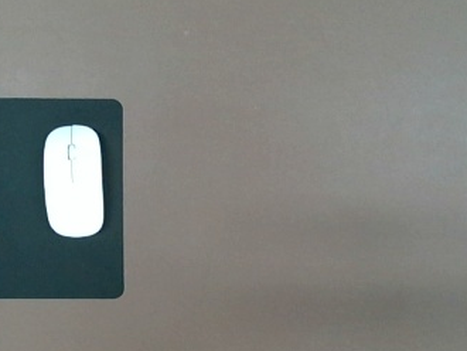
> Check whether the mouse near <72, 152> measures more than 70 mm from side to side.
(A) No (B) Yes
(A)
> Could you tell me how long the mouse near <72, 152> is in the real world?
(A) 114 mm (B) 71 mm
(A)
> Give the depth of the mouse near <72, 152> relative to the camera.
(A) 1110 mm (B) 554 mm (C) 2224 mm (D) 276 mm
(B)
